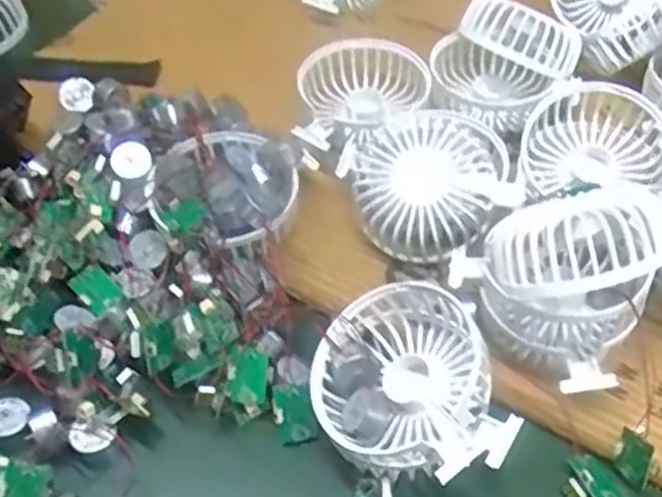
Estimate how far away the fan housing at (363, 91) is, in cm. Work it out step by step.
Edge pixels: (296, 88), (431, 88)
True size ≈ 9.3 cm
Size in the image = 431 - 296 = 135 px
Focal length ≈ 790 px
Distance from the camera = focal length × true size / size in the image = 790 × 9.3 / 135 = 54.4 cm
